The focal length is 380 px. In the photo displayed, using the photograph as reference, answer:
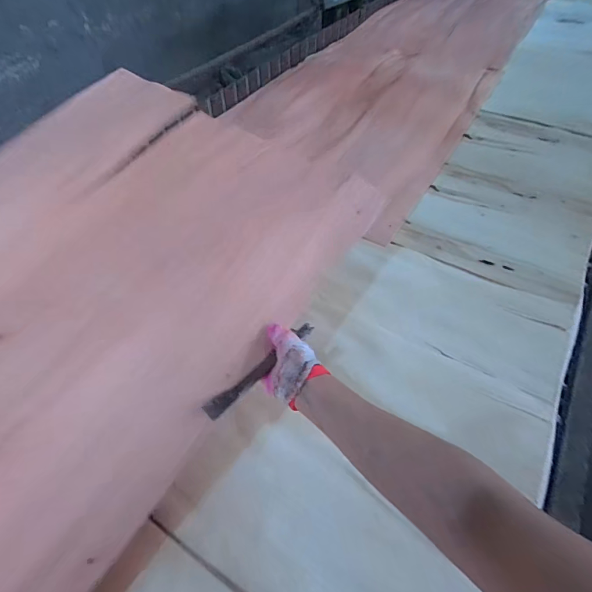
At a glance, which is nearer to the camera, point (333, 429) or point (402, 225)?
point (333, 429)

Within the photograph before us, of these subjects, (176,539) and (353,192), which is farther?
(353,192)

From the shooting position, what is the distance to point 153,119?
88.3 cm

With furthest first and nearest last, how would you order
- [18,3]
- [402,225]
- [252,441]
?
[18,3]
[402,225]
[252,441]

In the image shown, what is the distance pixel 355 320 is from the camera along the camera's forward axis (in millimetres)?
867

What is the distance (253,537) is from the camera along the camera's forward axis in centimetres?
60.1

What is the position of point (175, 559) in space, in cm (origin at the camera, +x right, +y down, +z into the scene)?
(-18.2, 39.9, 57.4)

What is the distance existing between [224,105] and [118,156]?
75.2cm

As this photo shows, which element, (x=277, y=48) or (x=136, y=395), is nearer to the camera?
(x=136, y=395)

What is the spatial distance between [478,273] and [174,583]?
0.859 metres

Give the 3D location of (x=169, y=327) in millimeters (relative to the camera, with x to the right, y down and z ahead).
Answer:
(-204, 50, 612)

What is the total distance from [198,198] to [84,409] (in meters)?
0.429

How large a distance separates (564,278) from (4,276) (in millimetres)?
1215

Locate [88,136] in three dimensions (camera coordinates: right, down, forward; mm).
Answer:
(-474, -363, 864)

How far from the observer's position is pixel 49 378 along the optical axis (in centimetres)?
58.5

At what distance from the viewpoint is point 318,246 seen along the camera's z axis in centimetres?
71.2

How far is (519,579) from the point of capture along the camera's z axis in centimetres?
27.0

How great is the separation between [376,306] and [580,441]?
1.497 ft

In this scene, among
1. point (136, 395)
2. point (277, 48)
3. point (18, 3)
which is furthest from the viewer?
point (18, 3)

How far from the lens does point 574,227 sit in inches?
39.70

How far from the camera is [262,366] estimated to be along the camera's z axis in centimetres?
59.1

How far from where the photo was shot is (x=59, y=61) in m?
2.127

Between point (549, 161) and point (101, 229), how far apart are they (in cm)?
128.3
